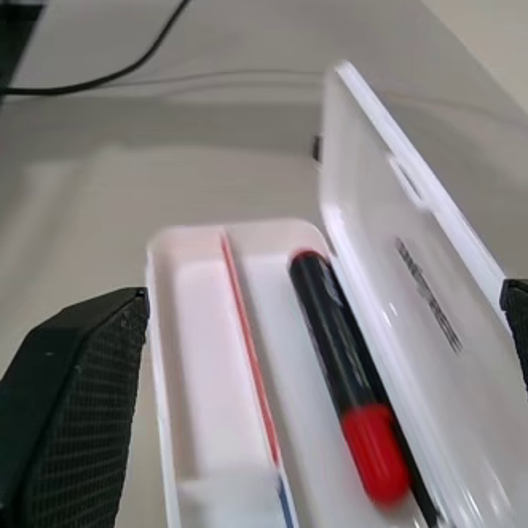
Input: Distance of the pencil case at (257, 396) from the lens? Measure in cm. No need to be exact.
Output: The pencil case at (257, 396) sits about 26 cm away.
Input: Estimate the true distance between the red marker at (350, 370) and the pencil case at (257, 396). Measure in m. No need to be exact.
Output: I'd say 0.04 m.
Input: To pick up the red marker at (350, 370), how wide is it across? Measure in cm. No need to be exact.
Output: Approximately 2 cm.
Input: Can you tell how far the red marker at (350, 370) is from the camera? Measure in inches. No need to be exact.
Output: Somewhere near 10 in.
